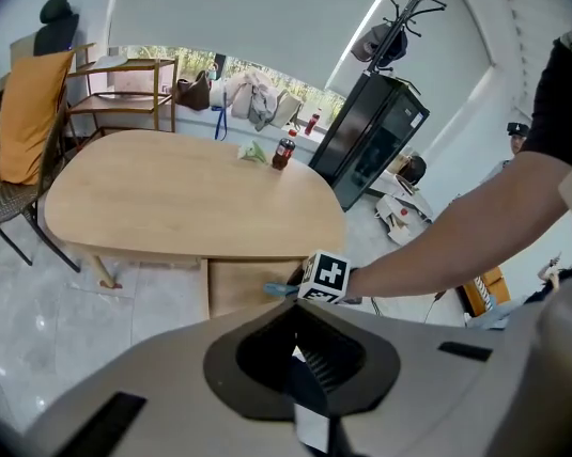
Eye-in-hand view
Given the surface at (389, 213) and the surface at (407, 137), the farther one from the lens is the surface at (389, 213).
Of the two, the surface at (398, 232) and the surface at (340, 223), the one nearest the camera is the surface at (340, 223).
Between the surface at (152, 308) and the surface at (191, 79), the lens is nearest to the surface at (152, 308).
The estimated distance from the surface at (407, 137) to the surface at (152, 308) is 70.4 in.
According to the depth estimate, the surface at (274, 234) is 17.2 in from the camera.
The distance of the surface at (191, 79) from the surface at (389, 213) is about 84.3 in.
